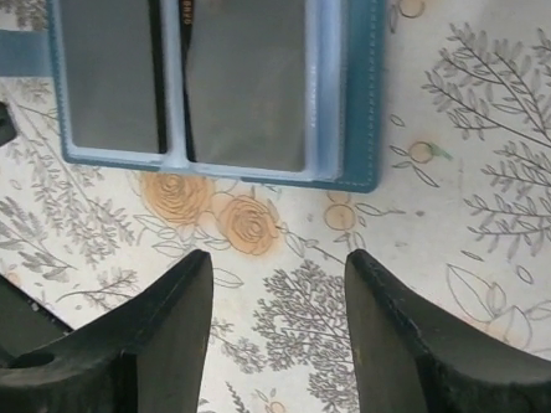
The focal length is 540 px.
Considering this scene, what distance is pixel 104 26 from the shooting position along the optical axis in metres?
0.232

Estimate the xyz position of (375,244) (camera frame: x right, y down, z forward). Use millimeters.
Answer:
(40, 15, 214)

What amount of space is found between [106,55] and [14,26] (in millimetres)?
69

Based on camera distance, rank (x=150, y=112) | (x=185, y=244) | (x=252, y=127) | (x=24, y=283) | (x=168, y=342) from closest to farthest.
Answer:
(x=168, y=342) < (x=252, y=127) < (x=150, y=112) < (x=185, y=244) < (x=24, y=283)

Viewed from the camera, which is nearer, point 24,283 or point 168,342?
point 168,342

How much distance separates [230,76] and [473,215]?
10.5 cm

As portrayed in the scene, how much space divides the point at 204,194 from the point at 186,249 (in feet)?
0.100

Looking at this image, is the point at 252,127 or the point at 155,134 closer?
the point at 252,127

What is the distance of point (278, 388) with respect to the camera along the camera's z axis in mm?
253

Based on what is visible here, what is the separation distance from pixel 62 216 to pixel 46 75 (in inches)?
2.90

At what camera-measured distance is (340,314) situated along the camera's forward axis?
0.228 m

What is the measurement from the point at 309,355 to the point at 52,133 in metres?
0.169

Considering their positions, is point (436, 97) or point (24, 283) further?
point (24, 283)

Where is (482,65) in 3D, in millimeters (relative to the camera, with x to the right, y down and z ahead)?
(70, -48, 180)

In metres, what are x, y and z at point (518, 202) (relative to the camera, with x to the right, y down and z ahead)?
(0.085, -0.001, 0.187)

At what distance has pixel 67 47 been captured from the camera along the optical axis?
243mm

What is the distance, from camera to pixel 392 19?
0.189m

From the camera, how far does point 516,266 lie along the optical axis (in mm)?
192

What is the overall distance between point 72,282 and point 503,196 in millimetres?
223

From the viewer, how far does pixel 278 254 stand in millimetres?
235

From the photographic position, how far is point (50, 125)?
273 mm

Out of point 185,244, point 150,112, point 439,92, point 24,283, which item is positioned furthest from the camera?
point 24,283

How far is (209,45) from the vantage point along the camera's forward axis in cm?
20.8
